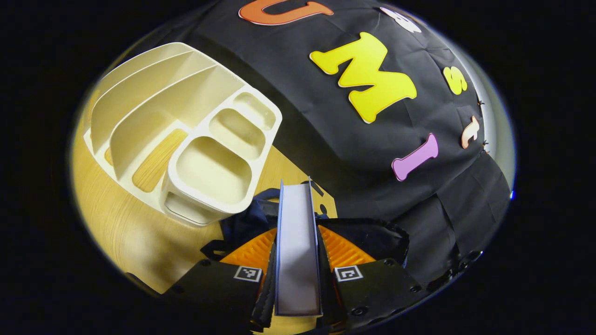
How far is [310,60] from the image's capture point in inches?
13.50

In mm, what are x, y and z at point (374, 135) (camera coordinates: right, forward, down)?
(293, 491, -149)

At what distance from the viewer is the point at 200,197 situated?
0.396 ft

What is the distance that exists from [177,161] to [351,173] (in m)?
0.62

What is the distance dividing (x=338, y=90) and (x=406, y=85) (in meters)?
0.29

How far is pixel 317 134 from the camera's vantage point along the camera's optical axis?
507mm

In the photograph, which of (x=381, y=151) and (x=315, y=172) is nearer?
(x=381, y=151)

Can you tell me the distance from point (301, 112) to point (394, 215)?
757mm

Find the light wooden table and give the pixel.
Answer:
[135,237]

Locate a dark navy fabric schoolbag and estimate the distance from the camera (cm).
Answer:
[247, 223], 25.0 cm

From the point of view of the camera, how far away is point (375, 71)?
0.34m

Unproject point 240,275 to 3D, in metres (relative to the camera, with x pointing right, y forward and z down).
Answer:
(-0.030, 0.055, 0.064)

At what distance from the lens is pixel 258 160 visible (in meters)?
0.19

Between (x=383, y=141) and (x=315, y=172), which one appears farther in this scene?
(x=315, y=172)

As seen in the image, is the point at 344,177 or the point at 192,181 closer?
the point at 192,181

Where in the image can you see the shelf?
[186,135]

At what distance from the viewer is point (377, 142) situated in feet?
1.67

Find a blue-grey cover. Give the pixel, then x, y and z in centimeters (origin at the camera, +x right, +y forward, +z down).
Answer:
(296, 251), at (0.0, 10.7, 7.8)

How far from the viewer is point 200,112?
246mm

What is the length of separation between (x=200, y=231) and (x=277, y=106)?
0.45 m

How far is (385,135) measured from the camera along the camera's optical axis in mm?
485
